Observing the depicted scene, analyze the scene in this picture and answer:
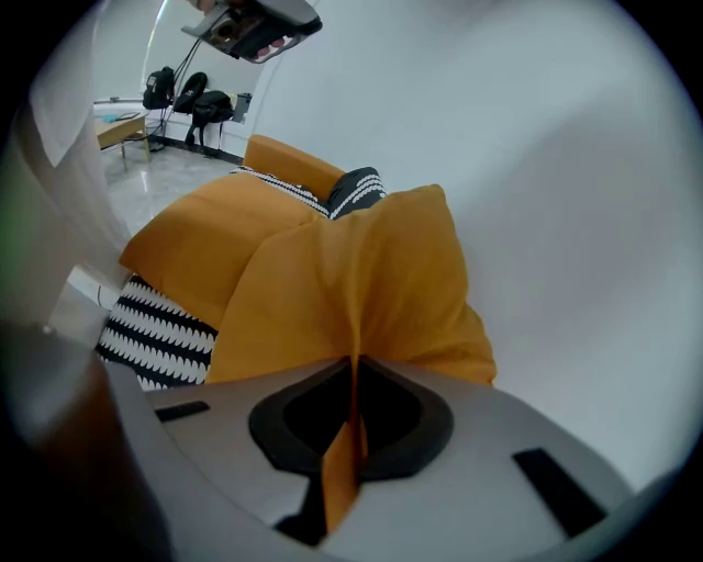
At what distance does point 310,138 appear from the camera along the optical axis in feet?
3.655

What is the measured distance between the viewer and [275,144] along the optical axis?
66.6 centimetres

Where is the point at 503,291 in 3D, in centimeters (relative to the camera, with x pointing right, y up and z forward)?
(19.7, -1.9, 17.6)

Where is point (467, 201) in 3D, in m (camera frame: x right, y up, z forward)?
(0.214, 0.144, 0.264)

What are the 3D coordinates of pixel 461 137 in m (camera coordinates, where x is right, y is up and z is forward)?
(0.270, 0.353, 0.300)

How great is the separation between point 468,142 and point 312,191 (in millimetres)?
786

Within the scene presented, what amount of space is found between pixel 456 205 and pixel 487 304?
0.674 ft

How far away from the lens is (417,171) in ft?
1.444

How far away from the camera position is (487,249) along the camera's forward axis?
212 mm

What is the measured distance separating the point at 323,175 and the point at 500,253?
871mm

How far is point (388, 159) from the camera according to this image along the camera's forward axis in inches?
26.27

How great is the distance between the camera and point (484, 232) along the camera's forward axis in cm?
22.1

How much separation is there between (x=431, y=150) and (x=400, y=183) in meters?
0.146

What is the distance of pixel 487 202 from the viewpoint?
0.225 m

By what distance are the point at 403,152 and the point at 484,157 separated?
1.370 ft

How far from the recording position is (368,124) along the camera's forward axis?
103.5 centimetres

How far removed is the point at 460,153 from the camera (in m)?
0.298
